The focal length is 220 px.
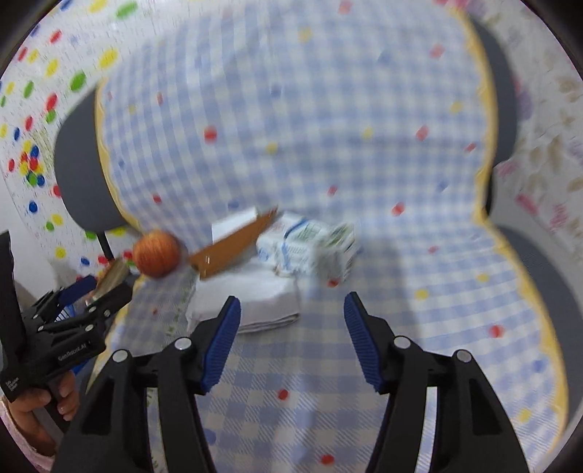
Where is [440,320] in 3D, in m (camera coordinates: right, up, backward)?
(0.144, -0.072, -0.174)

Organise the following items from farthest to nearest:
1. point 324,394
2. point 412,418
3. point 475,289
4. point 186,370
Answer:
1. point 475,289
2. point 324,394
3. point 186,370
4. point 412,418

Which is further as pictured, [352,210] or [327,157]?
[352,210]

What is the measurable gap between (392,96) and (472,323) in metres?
0.256

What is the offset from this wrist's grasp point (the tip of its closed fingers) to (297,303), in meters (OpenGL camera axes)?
(0.005, -0.020, -0.086)

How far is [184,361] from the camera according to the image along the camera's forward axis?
0.210 feet

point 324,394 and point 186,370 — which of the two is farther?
point 324,394

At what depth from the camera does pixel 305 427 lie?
127 mm

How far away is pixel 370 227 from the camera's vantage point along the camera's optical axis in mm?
293

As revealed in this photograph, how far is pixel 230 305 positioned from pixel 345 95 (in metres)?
0.233

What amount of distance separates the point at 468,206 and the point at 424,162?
0.376 feet

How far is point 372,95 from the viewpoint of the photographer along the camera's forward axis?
19.6 centimetres

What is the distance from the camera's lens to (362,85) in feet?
0.629

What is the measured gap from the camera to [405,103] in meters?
0.195

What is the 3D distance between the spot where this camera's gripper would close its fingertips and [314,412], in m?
0.092

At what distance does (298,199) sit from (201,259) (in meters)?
0.146

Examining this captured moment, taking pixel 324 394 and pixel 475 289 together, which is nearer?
pixel 324 394

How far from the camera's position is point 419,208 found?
0.280 m

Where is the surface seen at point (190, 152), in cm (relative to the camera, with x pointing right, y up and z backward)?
(-12.1, 11.1, -23.3)

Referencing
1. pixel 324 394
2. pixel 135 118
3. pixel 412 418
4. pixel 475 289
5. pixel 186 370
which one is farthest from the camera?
pixel 135 118

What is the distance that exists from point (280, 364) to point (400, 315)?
0.121 meters

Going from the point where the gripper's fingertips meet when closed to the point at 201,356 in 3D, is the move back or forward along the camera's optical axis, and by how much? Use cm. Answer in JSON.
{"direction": "back", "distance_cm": 6.2}

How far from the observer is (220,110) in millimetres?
208

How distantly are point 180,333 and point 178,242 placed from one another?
0.162m

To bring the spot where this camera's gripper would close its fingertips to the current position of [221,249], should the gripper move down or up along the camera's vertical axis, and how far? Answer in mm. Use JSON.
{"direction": "up", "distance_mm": 32}

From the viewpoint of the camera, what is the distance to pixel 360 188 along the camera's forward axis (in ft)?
0.892

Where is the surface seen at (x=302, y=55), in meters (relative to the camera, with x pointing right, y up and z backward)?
(0.012, 0.206, -0.178)
